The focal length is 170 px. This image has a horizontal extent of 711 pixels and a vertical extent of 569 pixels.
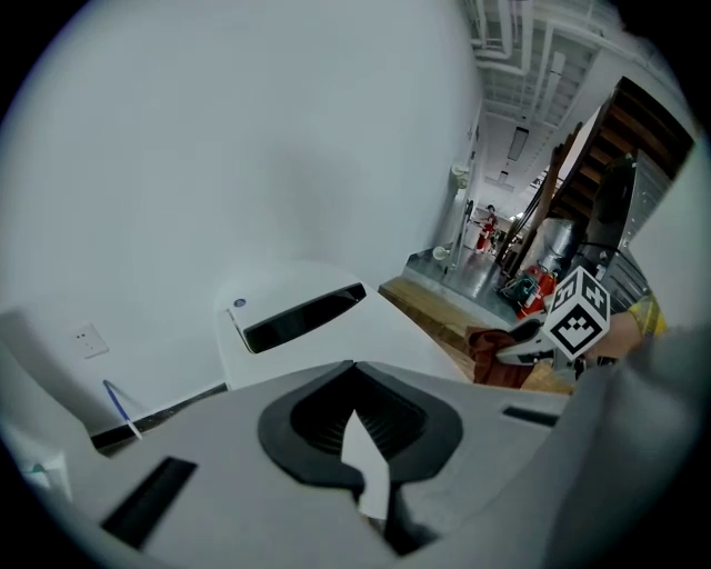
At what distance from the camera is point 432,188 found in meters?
1.083

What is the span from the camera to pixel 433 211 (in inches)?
53.01

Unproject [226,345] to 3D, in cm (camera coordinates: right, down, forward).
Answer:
(-19.2, 9.4, 20.6)

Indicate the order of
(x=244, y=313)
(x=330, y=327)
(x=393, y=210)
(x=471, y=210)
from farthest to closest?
1. (x=471, y=210)
2. (x=393, y=210)
3. (x=330, y=327)
4. (x=244, y=313)

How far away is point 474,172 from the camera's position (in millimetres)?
1186

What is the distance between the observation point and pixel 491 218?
153.36 inches

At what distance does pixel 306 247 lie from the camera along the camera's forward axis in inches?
19.95

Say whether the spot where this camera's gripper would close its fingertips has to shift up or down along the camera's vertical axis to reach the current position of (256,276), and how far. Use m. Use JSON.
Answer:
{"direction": "up", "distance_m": 0.067}

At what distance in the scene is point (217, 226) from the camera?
286mm

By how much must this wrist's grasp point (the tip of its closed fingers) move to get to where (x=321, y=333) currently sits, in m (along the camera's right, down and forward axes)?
(-0.067, 0.040, 0.181)

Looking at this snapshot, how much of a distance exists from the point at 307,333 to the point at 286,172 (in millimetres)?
369

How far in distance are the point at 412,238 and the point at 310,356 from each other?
1.181 m

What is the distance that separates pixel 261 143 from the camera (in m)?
0.267

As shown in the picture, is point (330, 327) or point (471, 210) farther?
point (471, 210)

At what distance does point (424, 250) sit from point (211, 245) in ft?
5.716

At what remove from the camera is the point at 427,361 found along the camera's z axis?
1.065ft

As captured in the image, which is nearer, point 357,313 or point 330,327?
point 330,327

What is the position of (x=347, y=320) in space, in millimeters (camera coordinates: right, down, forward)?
(-15, 79, 340)

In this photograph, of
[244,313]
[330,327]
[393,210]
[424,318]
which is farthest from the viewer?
[424,318]

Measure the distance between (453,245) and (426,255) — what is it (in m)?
0.381

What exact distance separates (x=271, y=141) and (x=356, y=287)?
39.4 centimetres

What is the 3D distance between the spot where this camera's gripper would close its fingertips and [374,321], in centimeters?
26.5

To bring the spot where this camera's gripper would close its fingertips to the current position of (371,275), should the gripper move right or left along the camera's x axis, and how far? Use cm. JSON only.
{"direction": "right", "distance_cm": 9.2}

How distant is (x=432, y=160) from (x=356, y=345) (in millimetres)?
1186

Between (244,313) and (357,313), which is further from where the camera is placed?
(357,313)

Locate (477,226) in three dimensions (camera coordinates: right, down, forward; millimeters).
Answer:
(3559, -1631, 4103)

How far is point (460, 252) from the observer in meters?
1.385
